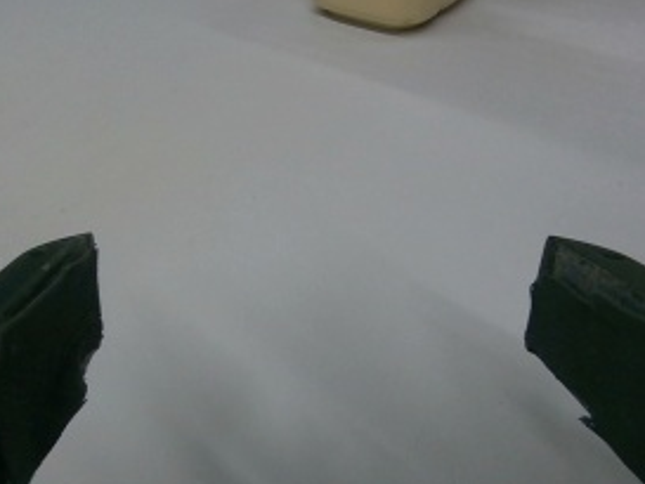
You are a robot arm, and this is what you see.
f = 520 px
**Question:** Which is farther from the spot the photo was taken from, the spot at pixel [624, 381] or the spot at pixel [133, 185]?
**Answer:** The spot at pixel [133, 185].

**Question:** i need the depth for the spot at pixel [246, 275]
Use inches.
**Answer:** 6.9 in.

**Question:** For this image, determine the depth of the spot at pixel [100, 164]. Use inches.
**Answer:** 8.7 in.

